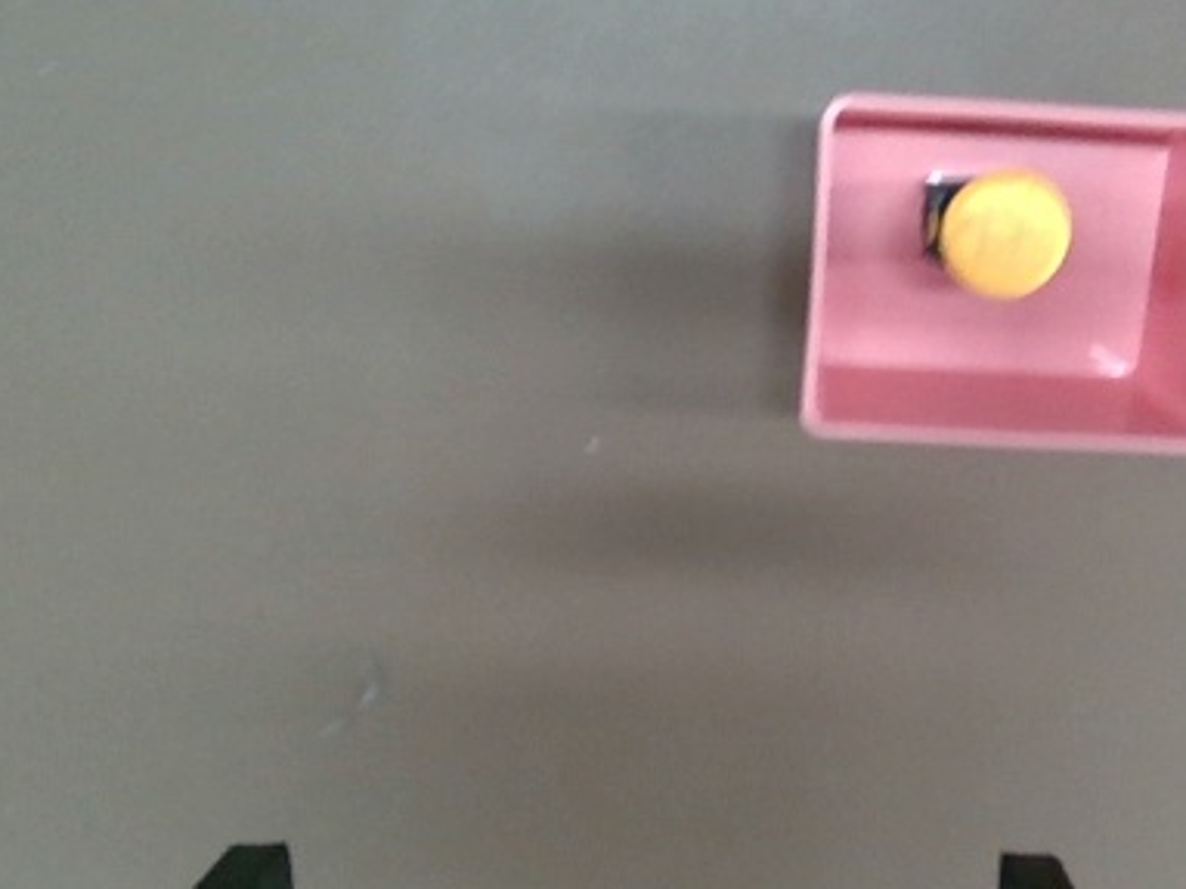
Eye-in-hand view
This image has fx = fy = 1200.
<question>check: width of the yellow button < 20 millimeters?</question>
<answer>Nope.</answer>
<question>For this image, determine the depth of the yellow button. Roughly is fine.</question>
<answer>Around 364 millimeters.</answer>
